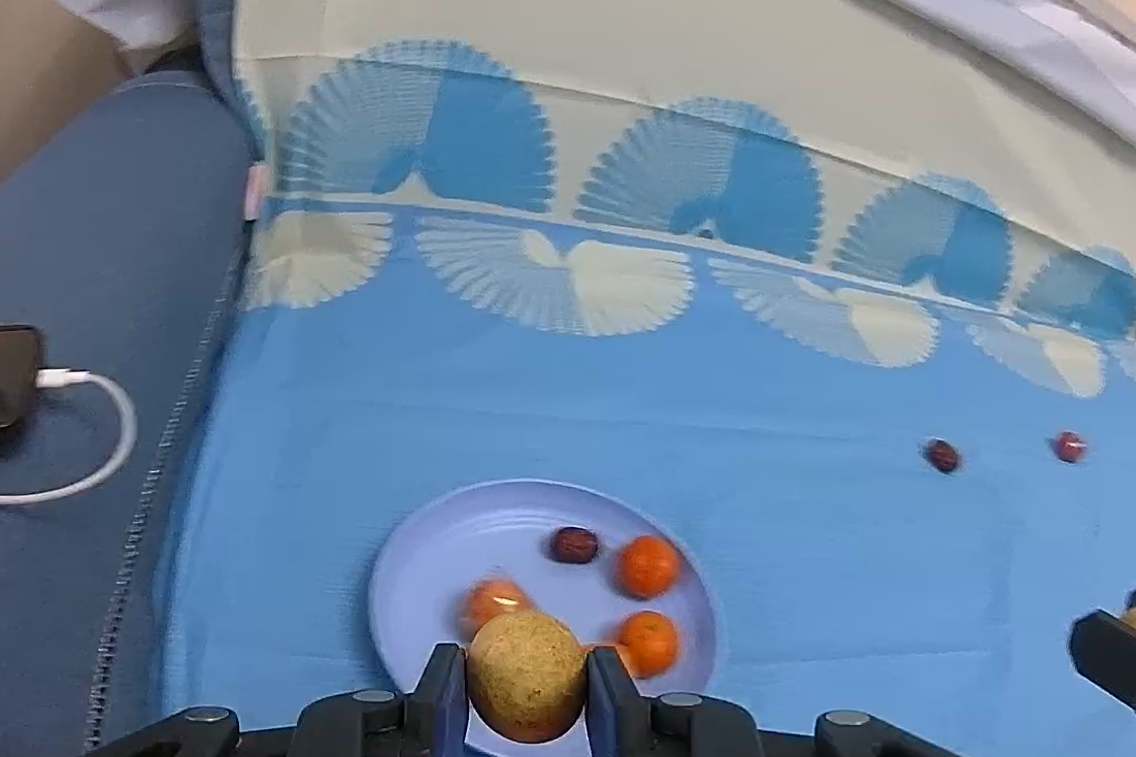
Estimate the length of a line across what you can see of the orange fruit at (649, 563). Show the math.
Real size: about 4.0 cm
Edges: (623, 590), (669, 544)
Apparent size = sqrt((669 - 623)^2 + (590 - 544)^2) = 65 px
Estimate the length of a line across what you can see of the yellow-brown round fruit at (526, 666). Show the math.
Real size: about 2.5 cm
Edges: (526, 610), (526, 742)
Apparent size = 742 - 610 = 132 px
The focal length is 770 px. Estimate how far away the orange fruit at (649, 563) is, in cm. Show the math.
Depth = focal length * real size / apparent size = 770 * 4.0 / 65 = 47.4 cm
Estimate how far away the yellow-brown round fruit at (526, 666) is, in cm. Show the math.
Depth = focal length * real size / apparent size = 770 * 2.5 / 132 = 14.6 cm
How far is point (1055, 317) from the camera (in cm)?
88.1
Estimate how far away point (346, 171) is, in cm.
68.3
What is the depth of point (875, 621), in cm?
48.7
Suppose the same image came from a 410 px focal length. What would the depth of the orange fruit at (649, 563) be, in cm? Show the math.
Depth = focal length * real size / apparent size = 410 * 4.0 / 65 = 25.2 cm
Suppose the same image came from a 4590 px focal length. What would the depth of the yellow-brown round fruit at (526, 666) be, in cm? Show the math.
Depth = focal length * real size / apparent size = 4590 * 2.5 / 132 = 86.9 cm
